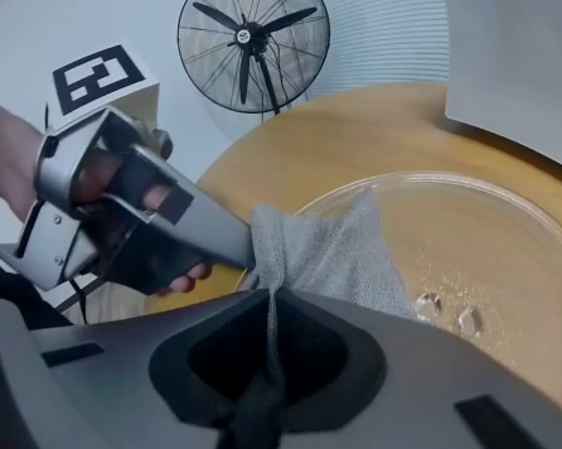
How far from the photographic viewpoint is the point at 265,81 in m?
0.825

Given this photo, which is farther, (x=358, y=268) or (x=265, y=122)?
(x=265, y=122)

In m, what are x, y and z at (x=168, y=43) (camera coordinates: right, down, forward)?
(-0.625, -0.981, 0.670)

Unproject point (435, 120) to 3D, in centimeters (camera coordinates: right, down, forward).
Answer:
(26.2, -16.4, 24.0)

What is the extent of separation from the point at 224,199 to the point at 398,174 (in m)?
0.205

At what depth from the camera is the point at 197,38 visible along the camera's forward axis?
2.010 feet

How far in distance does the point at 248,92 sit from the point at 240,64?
149 millimetres

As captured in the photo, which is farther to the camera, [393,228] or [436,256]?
[393,228]

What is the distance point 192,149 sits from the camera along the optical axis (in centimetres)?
111.7

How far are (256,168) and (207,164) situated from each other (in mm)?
1129

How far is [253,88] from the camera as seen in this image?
2.735ft

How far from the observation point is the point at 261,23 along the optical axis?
0.579m

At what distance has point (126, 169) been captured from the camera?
0.084 meters

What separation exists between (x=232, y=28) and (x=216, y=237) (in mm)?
1026

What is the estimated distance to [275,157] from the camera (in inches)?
11.13

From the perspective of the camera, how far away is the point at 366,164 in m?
0.209

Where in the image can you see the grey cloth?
(333,249)

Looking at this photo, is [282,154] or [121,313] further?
[121,313]
